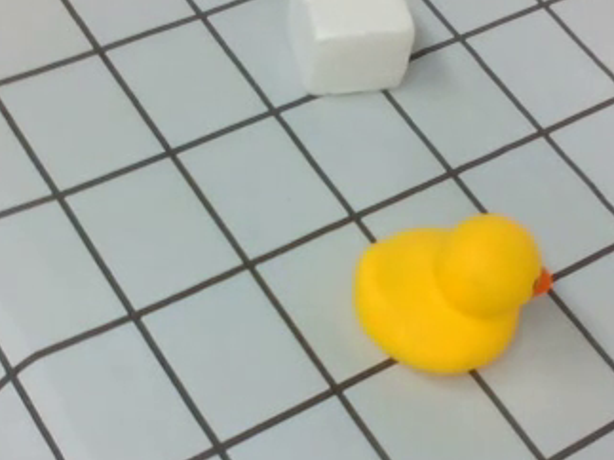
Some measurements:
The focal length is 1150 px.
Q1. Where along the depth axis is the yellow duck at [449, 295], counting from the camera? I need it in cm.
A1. 33.0 cm

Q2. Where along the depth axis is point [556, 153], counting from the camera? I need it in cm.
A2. 41.2 cm

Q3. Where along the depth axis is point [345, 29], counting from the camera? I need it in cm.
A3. 38.4 cm

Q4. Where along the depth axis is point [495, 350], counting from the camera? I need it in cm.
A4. 34.6 cm

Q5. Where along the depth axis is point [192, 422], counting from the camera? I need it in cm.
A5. 32.4 cm

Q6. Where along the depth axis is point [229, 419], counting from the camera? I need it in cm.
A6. 32.7 cm

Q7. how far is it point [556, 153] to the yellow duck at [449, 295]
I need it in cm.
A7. 10.5 cm

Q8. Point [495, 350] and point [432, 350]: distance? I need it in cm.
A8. 2.2 cm

